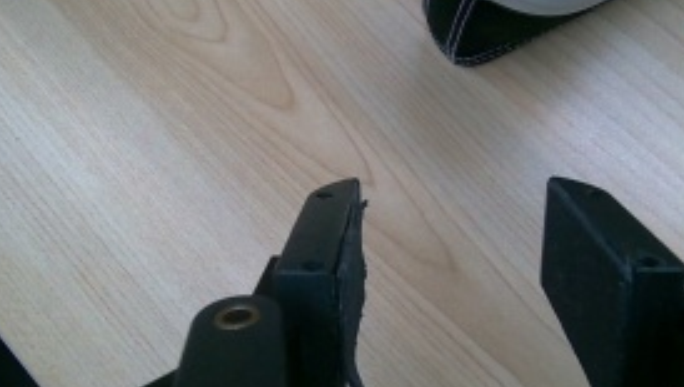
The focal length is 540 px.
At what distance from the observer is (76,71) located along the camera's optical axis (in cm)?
20.4

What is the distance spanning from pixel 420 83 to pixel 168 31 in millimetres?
93

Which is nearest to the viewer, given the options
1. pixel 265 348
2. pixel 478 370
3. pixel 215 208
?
pixel 265 348

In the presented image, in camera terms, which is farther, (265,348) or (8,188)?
(8,188)

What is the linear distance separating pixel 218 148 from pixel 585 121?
0.417 feet

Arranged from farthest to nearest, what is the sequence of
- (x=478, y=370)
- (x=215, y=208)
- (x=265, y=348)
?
(x=215, y=208), (x=478, y=370), (x=265, y=348)

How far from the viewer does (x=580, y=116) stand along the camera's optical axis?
0.180 m

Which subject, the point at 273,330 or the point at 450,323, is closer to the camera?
the point at 273,330

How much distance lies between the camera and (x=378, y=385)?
0.557ft

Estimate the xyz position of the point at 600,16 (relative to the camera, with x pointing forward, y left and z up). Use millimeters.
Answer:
(187, -94, 65)

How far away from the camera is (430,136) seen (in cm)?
18.4

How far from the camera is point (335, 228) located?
8.7 centimetres

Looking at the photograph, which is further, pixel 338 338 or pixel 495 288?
pixel 495 288

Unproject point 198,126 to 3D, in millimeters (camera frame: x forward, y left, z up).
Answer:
(194, 49, 23)

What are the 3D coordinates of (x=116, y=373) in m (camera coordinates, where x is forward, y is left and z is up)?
(0.180, 0.070, -0.056)

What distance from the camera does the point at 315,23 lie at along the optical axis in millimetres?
198

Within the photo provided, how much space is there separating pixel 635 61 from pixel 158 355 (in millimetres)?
189

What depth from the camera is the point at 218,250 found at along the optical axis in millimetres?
184

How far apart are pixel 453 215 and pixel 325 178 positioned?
45 mm

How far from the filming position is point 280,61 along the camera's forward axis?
0.196m

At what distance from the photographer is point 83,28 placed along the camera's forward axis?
207mm

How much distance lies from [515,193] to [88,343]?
14.6 centimetres
